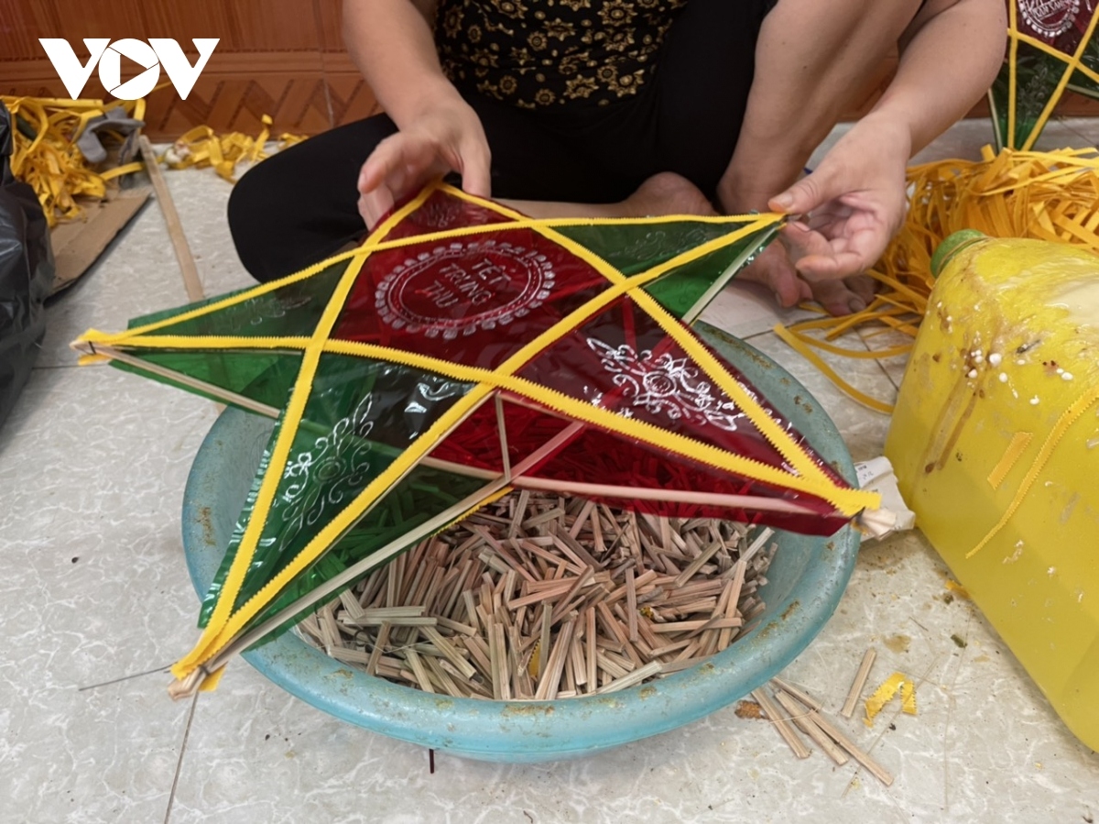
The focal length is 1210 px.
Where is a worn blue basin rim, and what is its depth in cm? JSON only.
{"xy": [550, 719], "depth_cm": 72.5}
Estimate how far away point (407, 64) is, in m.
1.040
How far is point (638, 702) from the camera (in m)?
0.732
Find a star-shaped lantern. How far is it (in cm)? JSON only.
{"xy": [474, 393], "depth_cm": 72.3}
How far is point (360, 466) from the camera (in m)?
0.710
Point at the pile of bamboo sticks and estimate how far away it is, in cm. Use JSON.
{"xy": [549, 602], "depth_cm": 88.9}
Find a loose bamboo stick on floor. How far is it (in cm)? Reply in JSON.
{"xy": [857, 683], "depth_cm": 90.7}
